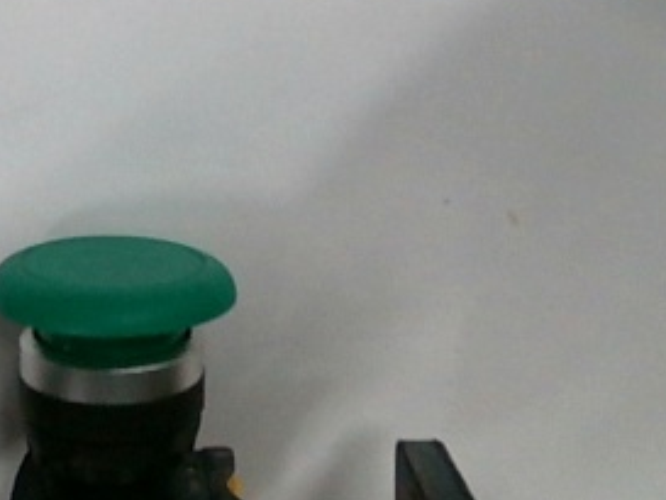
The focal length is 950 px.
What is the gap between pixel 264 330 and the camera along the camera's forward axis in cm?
17.4

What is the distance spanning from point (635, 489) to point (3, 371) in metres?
0.120

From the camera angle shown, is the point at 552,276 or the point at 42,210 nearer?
the point at 42,210

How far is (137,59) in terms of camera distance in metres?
0.159

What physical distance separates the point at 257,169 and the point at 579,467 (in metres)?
0.083

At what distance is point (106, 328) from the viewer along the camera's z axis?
13.0 centimetres

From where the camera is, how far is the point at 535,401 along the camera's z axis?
0.187 metres

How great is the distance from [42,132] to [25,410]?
0.157 feet

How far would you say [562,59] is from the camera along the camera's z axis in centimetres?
17.5

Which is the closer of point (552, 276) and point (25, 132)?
point (25, 132)

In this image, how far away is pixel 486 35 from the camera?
6.73 inches

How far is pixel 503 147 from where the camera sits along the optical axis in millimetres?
176

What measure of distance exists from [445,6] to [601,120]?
3.6cm

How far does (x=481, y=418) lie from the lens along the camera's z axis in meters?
0.186

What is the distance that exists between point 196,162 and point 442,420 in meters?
0.066

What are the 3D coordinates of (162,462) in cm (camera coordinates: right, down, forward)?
(-2.6, 3.1, 14.3)

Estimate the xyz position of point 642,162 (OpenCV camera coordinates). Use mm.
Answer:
(56, -17, 181)

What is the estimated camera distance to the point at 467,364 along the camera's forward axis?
0.600ft

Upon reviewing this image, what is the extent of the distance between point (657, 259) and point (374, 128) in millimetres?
59

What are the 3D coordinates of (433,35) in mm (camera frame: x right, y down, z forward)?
(18, -38, 169)
